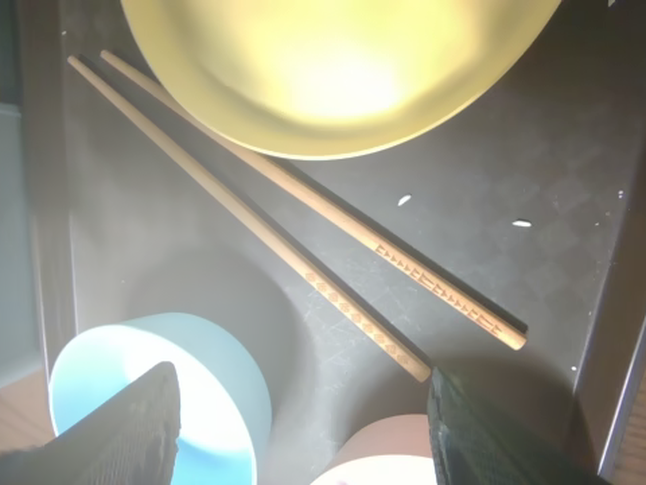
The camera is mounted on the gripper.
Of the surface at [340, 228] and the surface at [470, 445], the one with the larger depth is the surface at [340, 228].
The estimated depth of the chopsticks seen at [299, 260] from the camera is 8.2 inches.
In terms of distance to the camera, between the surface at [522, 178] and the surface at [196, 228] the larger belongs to the surface at [196, 228].
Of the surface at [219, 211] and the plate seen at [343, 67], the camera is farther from the surface at [219, 211].
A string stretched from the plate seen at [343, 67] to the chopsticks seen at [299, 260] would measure 3.5 inches.
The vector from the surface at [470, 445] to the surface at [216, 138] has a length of 6.9 inches.
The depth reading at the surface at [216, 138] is 8.2 inches.
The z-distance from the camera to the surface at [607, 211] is 6.7 inches.
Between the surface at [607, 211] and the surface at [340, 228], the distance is 4.1 inches.
